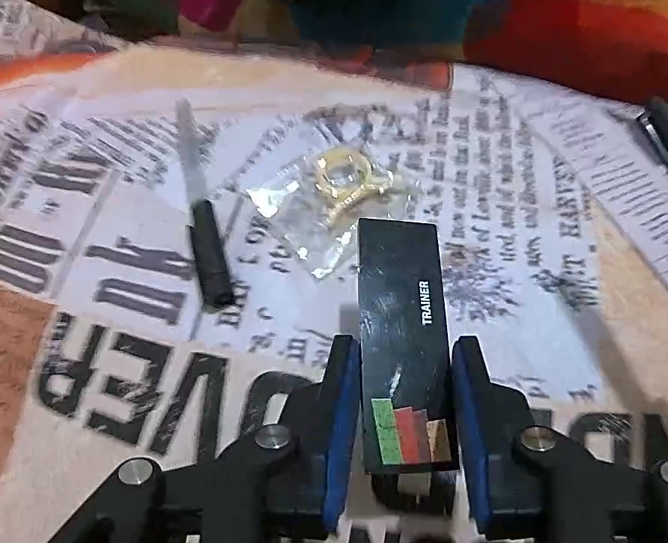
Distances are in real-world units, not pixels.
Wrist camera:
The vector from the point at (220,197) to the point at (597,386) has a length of 17 centimeters.
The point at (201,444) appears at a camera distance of 15 centimeters.
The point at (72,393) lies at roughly 16 centimeters from the camera.
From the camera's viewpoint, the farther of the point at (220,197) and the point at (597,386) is the point at (220,197).
